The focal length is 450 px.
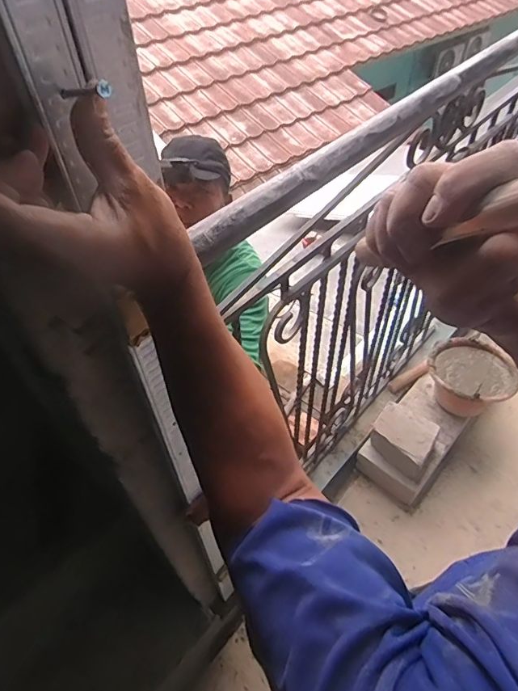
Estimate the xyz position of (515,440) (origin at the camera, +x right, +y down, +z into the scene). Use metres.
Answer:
(0.835, 0.311, 1.483)

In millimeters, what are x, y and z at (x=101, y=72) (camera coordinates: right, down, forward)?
(-92, -160, 266)

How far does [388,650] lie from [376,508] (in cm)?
121.6

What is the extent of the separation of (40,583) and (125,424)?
0.985 metres

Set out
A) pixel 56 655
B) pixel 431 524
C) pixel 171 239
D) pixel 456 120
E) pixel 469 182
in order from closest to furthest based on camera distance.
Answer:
pixel 469 182 → pixel 171 239 → pixel 456 120 → pixel 56 655 → pixel 431 524

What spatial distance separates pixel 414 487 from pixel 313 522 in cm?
112.4

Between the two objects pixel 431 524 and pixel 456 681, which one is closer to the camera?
pixel 456 681

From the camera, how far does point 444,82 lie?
0.778 m

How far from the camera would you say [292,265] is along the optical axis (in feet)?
2.333

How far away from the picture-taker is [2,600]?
44.91 inches

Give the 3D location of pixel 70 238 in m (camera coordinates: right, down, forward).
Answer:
(-0.099, -0.057, 0.239)

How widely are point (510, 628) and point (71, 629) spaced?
1275 millimetres

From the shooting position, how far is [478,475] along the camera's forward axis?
144.2cm

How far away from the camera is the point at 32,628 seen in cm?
113.5

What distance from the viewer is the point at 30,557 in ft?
4.055

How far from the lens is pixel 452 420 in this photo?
1462 mm

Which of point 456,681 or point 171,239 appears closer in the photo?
point 456,681

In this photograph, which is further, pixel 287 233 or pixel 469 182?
pixel 287 233

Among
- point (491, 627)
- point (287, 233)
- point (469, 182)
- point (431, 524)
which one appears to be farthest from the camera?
point (287, 233)

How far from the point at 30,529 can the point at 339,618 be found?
4.260ft

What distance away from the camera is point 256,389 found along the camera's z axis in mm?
353

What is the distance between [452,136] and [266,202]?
0.620 metres

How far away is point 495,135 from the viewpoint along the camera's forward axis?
3.698 feet
